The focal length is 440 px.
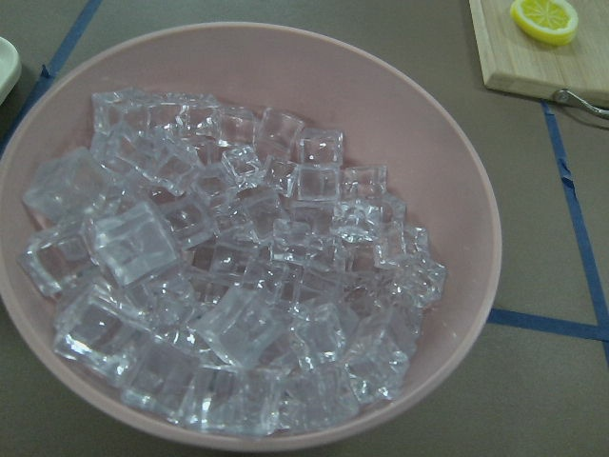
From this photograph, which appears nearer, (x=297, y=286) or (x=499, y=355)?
(x=297, y=286)

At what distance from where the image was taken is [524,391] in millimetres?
254

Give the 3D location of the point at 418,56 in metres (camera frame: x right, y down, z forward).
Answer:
(0.101, -0.156, 0.397)

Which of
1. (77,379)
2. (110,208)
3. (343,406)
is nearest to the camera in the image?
(77,379)

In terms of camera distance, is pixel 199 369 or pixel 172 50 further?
pixel 172 50

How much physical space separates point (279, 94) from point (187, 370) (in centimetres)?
16.4

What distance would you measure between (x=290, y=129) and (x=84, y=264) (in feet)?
0.437

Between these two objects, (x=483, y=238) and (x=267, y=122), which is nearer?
(x=483, y=238)

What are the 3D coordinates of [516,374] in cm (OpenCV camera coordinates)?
(12.3, 8.4, 25.8)

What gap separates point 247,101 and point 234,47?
0.104 ft

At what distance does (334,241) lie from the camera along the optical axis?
22.3cm

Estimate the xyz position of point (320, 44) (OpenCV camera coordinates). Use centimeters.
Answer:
(0.8, -9.9, 23.5)

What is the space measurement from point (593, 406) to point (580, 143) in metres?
0.220

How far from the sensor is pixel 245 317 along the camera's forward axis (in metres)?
0.177

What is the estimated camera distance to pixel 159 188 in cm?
21.1

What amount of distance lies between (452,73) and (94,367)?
1.207 ft

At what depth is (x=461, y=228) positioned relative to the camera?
21.2 cm

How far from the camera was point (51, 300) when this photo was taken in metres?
0.158

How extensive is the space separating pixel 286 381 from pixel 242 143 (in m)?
0.138

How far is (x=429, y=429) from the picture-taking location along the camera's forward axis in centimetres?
23.5

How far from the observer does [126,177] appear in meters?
0.198

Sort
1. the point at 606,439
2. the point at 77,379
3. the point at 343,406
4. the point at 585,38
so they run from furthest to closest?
1. the point at 585,38
2. the point at 606,439
3. the point at 343,406
4. the point at 77,379

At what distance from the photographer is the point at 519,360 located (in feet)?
0.864
